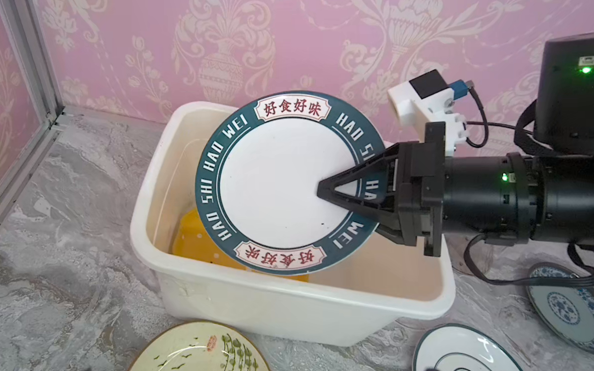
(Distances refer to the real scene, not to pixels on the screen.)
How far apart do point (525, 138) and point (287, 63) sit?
1.333ft

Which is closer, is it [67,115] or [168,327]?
[168,327]

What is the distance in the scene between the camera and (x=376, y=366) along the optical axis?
0.471 m

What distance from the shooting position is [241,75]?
23.57 inches

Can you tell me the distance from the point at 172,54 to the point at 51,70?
237 mm

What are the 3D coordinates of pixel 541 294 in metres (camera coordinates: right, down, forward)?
(0.415, 0.178, 0.632)

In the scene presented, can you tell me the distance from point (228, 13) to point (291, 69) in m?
0.135

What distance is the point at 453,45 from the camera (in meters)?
0.576

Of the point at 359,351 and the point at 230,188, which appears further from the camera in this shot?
the point at 359,351

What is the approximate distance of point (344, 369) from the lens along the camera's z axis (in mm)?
453

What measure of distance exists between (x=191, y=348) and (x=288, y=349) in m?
0.130

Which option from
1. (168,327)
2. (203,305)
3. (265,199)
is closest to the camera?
(265,199)

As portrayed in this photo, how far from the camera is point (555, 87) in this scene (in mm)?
223

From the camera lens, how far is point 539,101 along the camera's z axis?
239mm

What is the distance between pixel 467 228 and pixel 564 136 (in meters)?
0.076

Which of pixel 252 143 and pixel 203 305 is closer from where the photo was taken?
pixel 252 143

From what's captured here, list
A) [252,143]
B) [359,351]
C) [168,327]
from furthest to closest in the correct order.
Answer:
[359,351], [168,327], [252,143]

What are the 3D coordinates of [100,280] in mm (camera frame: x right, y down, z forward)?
(-271, 122, 425)

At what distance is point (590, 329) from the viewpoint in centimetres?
61.6

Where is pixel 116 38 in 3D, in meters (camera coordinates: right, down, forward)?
(-0.310, -0.234, 0.544)

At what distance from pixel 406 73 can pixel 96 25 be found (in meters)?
0.526

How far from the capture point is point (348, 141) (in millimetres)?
334

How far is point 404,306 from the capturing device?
1.073ft
